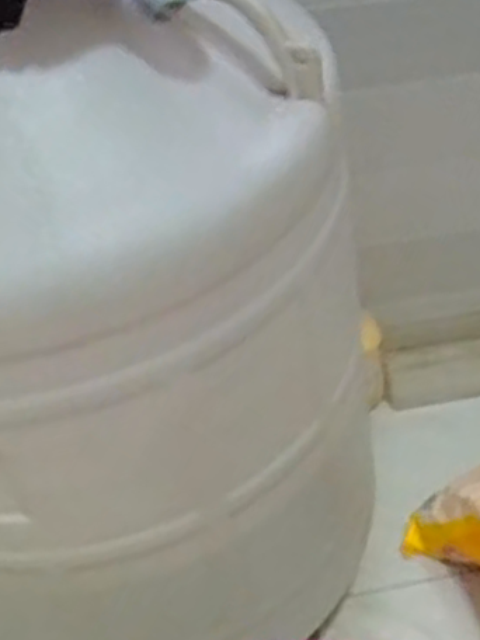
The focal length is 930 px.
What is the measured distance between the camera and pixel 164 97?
553 millimetres

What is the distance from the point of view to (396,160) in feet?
3.359

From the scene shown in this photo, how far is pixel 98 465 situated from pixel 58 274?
145 millimetres

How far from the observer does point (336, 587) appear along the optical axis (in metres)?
0.868

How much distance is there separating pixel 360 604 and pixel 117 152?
59.9 centimetres

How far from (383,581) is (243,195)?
22.51 inches

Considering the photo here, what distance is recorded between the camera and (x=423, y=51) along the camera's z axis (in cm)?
91.9

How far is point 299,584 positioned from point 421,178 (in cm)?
48.2

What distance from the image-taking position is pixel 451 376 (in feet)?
3.859

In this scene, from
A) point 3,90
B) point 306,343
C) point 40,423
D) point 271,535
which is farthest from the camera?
point 271,535

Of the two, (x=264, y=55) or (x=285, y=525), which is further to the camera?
(x=285, y=525)

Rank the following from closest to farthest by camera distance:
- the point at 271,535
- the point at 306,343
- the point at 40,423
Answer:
the point at 40,423 < the point at 306,343 < the point at 271,535

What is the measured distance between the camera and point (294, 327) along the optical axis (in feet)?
2.070

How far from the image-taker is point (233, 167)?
1.858ft

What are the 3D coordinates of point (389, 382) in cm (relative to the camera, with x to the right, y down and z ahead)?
(18.3, 7.5, 112.9)

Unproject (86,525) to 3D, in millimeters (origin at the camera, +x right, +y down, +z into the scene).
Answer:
(-103, 138, 652)

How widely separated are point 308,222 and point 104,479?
216 millimetres

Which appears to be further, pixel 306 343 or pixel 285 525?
pixel 285 525

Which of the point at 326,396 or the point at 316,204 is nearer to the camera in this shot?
the point at 316,204

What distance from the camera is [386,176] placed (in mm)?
1039

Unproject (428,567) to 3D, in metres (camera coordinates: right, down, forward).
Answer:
(0.199, 0.259, 0.980)

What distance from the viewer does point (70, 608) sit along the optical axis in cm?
70.7

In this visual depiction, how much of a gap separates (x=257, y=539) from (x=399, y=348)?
18.84 inches
